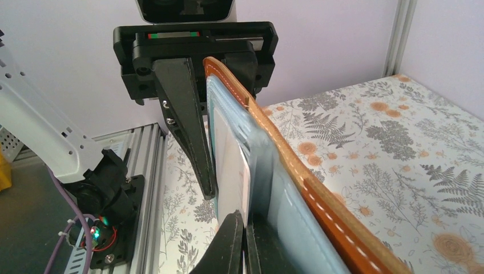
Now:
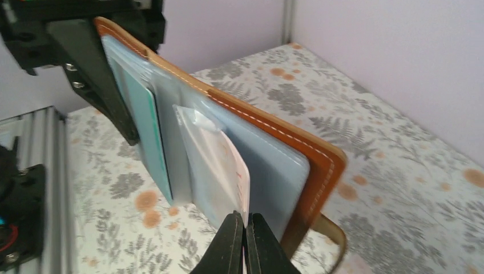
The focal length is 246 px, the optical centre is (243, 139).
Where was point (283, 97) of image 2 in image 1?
[387, 137]
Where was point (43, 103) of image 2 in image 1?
[150, 119]
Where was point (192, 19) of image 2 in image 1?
[290, 49]
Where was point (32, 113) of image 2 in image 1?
[142, 128]
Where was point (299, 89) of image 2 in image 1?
[407, 129]
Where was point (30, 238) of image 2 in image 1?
[124, 243]
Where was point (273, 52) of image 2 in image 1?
[374, 84]
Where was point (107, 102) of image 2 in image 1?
moved
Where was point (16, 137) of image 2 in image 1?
[128, 149]
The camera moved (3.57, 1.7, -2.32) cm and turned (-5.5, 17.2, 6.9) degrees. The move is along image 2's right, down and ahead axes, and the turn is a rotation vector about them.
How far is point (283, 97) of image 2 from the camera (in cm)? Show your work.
In image 1: (387, 137)
Lens distortion: small
Corrected for the turn = (387, 137) rotated by (5.5, -17.2, -6.9) degrees = (299, 103)
Parallax in x = 299 - 283 = 16 px
Pixels from centre = 299 - 243 = 56 px
Depth = (focal length * move right - pixels from centre * move ahead) / parallax = (246 * 3.57 - 56 * (-2.32)) / 16 = (878.22 - (-129.92)) / 16 = 1008.14 / 16 = 63.0 cm
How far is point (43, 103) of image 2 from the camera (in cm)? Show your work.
In image 1: (150, 119)
Lens distortion: small
Corrected for the turn = (150, 119) rotated by (5.5, -17.2, -6.9) degrees = (46, 108)
Parallax in y = 108 - 103 = 5 px, too small to triangulate
Depth ≈ 62.5 cm
